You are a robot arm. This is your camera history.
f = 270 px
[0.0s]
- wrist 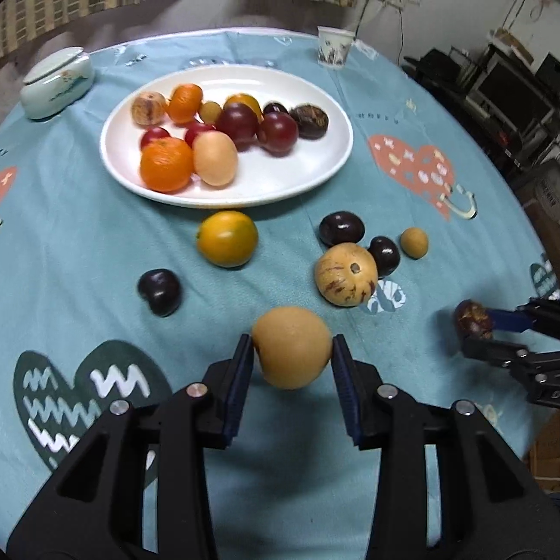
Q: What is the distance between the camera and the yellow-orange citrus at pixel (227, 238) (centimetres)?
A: 16.3 cm
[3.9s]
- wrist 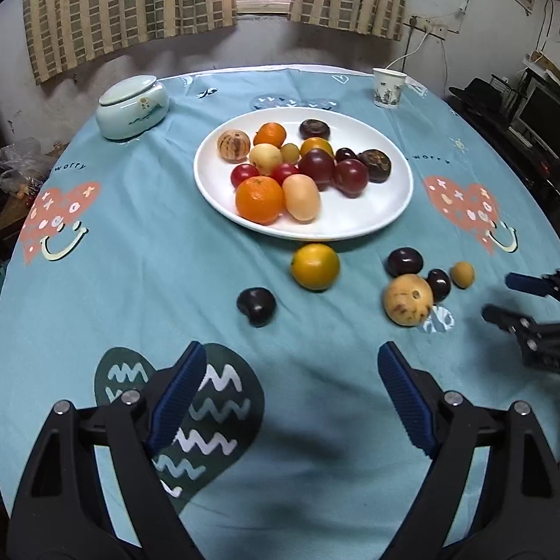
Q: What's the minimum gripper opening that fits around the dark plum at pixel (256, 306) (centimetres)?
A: 2.7 cm
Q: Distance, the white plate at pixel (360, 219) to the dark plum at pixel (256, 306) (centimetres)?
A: 14.5 cm
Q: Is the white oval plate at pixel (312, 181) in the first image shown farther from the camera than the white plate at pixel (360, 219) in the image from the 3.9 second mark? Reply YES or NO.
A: NO
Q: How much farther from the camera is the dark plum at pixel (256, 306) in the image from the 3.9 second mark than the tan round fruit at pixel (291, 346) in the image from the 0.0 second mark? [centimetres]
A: 9.1 cm
